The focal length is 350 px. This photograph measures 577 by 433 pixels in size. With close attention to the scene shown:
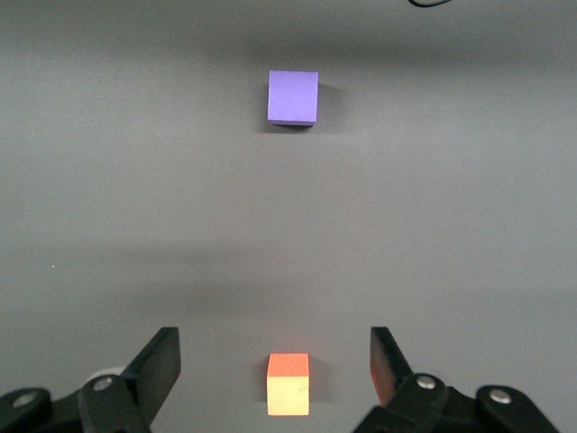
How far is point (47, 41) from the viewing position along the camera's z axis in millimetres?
484

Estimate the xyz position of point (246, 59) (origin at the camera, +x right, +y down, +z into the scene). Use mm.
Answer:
(-62, -220, 484)

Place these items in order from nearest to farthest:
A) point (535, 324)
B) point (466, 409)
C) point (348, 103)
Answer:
point (466, 409) → point (348, 103) → point (535, 324)

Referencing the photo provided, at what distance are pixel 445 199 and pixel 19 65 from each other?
64.1 centimetres

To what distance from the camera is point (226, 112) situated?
0.496m

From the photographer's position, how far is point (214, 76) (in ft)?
1.601

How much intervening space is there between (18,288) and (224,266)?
0.330m

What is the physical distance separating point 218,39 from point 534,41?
43.3cm

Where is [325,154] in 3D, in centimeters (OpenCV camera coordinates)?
(4.9, -9.1, 50.3)

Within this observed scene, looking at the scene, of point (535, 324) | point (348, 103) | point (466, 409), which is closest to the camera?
point (466, 409)

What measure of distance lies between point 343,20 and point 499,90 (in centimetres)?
23.9

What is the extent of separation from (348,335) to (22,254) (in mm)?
522

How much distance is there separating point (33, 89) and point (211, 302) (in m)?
0.402

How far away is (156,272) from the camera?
0.537 meters

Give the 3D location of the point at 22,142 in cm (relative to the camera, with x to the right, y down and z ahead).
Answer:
(-39.5, -11.1, 50.8)

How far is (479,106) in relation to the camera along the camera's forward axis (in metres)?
0.488

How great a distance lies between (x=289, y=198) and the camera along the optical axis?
1.687 feet

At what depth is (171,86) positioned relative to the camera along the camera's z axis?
49.1 cm

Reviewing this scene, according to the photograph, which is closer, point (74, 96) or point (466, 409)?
point (466, 409)

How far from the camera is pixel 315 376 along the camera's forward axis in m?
0.561

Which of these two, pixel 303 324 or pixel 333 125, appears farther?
pixel 303 324

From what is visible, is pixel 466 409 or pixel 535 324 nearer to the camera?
pixel 466 409

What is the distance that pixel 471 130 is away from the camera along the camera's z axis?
1.619 ft
